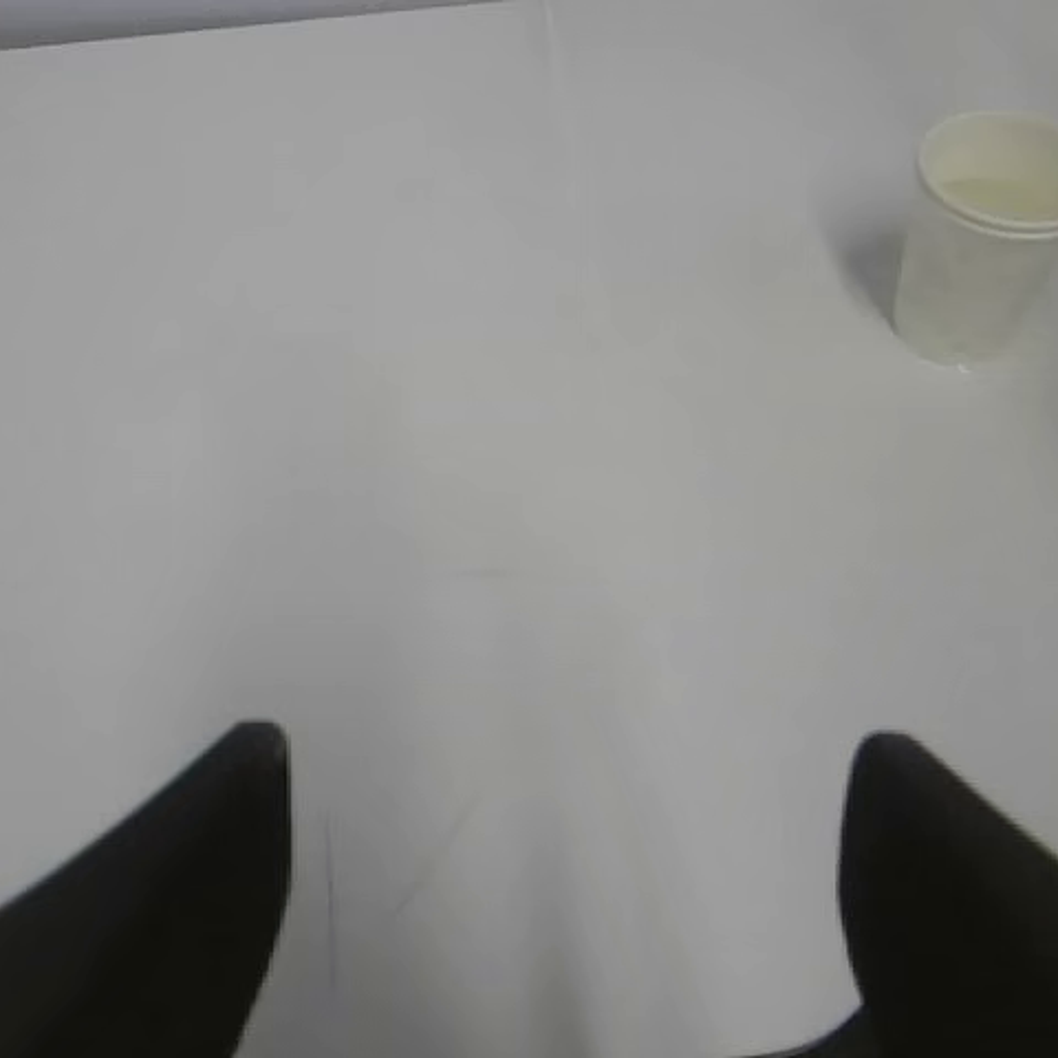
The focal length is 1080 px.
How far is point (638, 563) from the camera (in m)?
0.393
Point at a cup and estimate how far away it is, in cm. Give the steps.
Location: (997, 234)
Opposite edges: (977, 361), (1019, 114)
Apparent size = sqrt((1019 - 977)^2 + (361 - 114)^2) = 251 px
Physical size: about 9.6 cm
Depth = focal length * physical size / apparent size = 1080 * 9.6 / 251 = 41.3 cm
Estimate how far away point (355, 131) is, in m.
0.569
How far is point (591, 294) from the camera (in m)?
0.487
